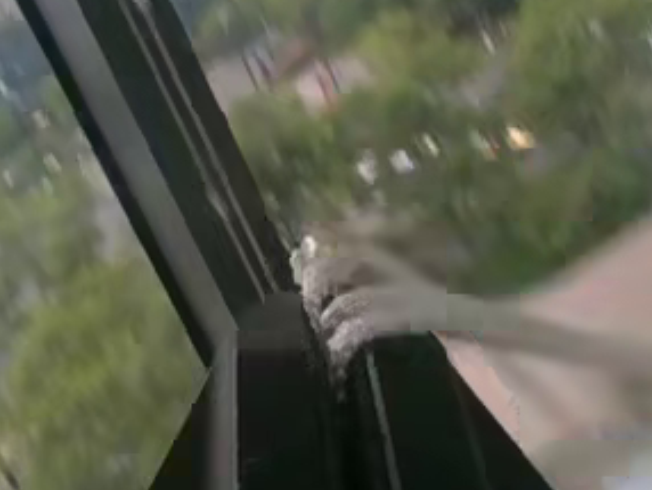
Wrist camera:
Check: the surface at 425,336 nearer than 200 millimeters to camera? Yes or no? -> yes
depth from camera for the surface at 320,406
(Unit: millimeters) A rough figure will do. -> 74 millimeters
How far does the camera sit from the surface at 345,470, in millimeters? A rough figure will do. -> 73 millimeters
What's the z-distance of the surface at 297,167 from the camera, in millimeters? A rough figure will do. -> 1028 millimeters
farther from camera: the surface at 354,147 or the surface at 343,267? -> the surface at 354,147
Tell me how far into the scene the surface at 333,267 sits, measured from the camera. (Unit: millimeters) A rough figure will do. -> 101 millimeters
